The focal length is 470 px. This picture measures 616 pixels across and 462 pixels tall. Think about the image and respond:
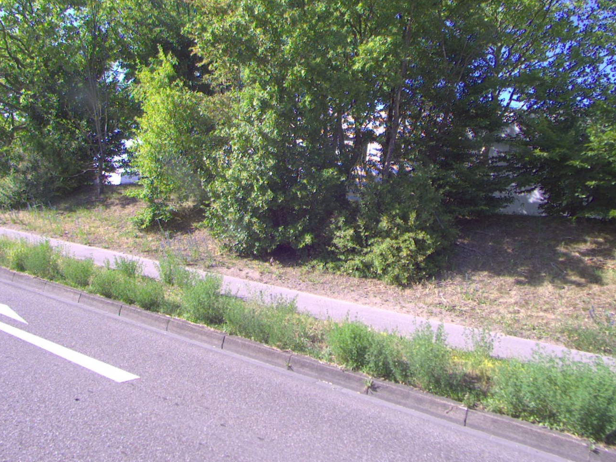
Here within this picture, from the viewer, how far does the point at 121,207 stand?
59.3 feet

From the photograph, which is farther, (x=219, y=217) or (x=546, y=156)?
(x=219, y=217)

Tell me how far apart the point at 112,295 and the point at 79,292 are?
707 millimetres

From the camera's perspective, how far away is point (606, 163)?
35.5 ft

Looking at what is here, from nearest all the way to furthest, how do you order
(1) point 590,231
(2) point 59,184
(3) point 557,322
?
(3) point 557,322 < (1) point 590,231 < (2) point 59,184

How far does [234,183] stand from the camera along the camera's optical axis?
11.6 m

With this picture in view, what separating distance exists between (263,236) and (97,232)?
23.1ft

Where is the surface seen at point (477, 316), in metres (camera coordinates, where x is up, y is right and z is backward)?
(-1.53, 3.15, -8.90)

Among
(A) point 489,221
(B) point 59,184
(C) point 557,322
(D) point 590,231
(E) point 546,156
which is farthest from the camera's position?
(B) point 59,184

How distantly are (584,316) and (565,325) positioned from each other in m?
0.94

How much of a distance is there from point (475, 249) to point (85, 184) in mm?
17945

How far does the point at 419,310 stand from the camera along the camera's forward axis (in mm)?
9225

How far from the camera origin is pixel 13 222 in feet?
54.8

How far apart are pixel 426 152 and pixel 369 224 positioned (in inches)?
147

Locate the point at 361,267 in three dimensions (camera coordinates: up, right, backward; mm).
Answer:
(-823, 1232, -11011)

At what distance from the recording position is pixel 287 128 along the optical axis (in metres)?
10.6

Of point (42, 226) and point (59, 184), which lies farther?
point (59, 184)

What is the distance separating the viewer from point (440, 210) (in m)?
11.7

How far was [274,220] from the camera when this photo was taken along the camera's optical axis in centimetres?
1236

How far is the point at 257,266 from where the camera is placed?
39.0ft

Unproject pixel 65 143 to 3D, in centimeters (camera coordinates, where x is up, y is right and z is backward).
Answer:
(381, -1103, -2094)

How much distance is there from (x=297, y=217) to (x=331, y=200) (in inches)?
42.3

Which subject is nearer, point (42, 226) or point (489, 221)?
point (489, 221)
